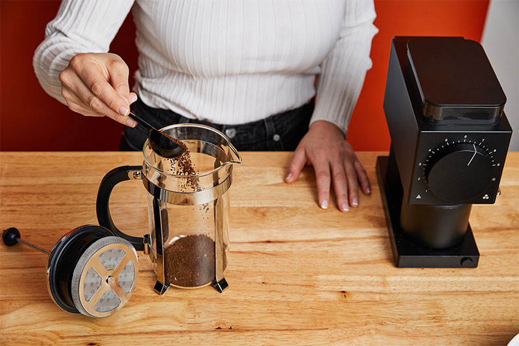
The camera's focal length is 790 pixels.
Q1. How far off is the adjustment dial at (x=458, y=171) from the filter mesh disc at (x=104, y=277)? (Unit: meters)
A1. 0.391

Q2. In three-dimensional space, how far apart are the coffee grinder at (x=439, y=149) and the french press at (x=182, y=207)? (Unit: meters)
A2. 0.282

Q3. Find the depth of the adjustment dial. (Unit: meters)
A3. 0.841

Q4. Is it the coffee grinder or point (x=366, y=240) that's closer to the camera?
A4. coffee grinder

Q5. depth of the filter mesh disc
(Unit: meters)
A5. 0.829

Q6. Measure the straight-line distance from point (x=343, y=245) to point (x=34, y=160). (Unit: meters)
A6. 0.443

